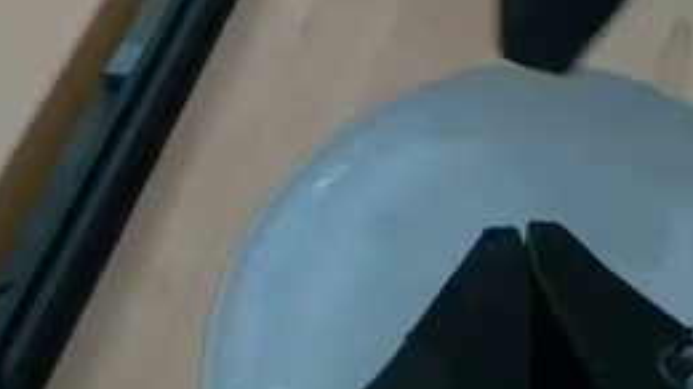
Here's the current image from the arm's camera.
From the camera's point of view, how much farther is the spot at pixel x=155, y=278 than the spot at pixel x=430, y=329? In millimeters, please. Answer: 272 millimeters
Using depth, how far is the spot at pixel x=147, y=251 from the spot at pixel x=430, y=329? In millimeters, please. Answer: 292 millimeters
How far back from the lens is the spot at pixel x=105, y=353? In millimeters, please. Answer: 342 millimeters
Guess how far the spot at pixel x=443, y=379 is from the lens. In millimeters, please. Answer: 68 millimeters
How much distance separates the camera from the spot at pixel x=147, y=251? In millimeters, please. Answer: 357 millimeters
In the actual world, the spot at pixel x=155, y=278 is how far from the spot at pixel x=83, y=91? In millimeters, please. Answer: 92 millimeters
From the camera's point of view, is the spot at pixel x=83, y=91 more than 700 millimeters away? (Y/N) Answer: N
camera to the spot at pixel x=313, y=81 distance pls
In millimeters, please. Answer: 379 millimeters
